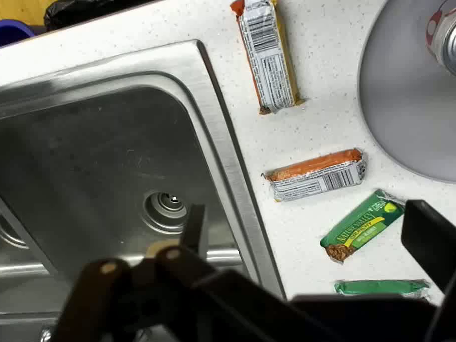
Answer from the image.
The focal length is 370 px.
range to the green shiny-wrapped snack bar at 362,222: 46.9 centimeters
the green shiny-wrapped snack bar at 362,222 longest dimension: 12.2 centimeters
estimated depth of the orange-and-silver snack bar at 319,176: 42.4 centimeters
